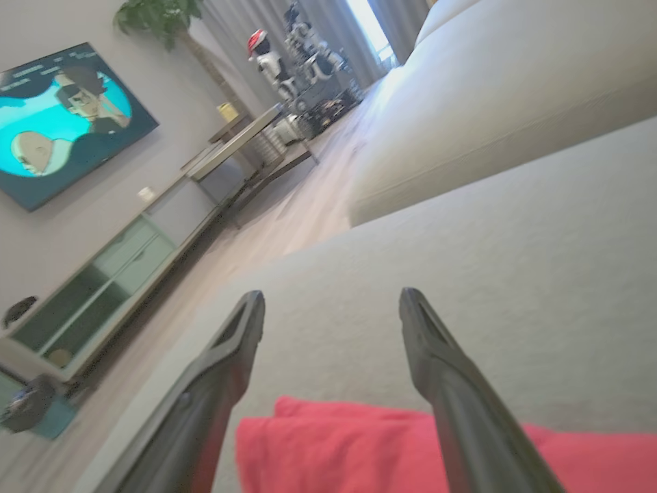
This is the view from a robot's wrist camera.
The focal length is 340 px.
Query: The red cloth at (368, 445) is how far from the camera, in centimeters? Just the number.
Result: 13.0
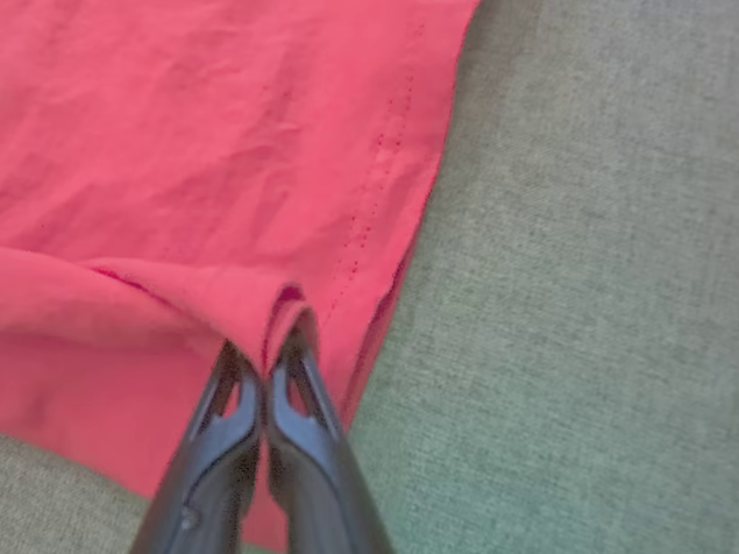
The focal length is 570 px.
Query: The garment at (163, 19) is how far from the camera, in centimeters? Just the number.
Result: 17.2
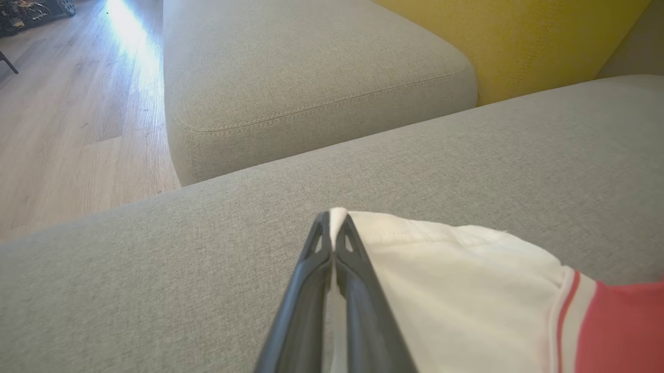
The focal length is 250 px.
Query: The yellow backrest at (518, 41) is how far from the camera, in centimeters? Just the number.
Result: 43.4
